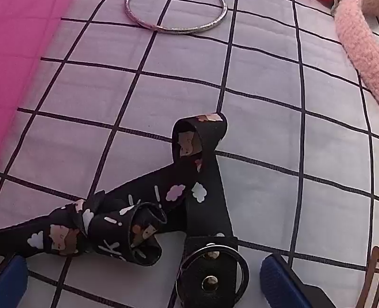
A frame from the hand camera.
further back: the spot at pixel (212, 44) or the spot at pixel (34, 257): The spot at pixel (212, 44)
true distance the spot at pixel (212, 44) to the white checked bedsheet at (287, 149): 7.8 cm
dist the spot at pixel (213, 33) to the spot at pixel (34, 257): 16.2 cm
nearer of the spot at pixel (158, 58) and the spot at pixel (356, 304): The spot at pixel (356, 304)
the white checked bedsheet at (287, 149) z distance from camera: 14.3 cm
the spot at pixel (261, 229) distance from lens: 12.3 cm
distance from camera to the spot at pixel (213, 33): 17.6 cm
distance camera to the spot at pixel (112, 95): 14.8 cm
